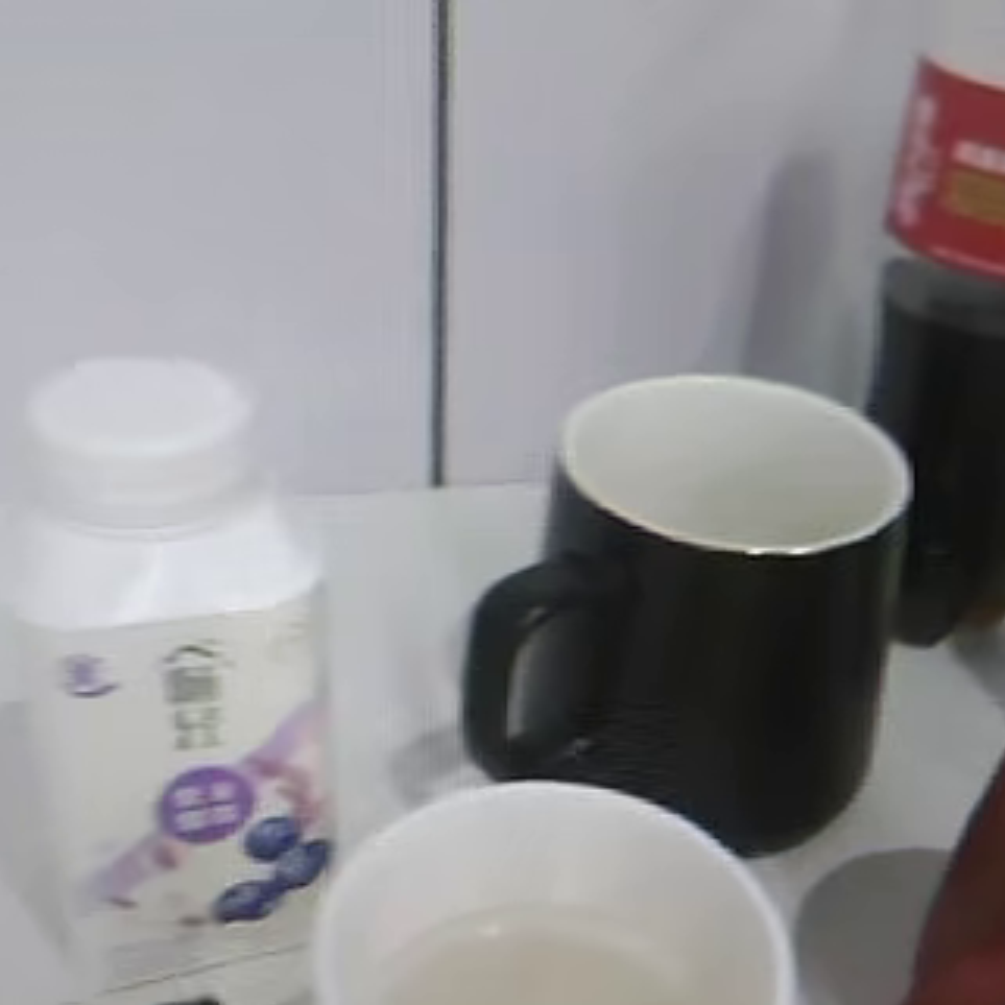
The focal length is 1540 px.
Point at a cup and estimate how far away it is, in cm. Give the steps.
Position in the image: (696, 618)
Edges: (546, 552), (885, 656)
Size in the image = sqrt((885 - 546)^2 + (656 - 552)^2) = 355 px
Actual size: about 8.3 cm
Depth = focal length * actual size / size in the image = 1540 * 8.3 / 355 = 36.0 cm
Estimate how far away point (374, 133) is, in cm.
43.4
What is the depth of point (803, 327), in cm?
50.3
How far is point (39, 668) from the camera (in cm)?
27.8
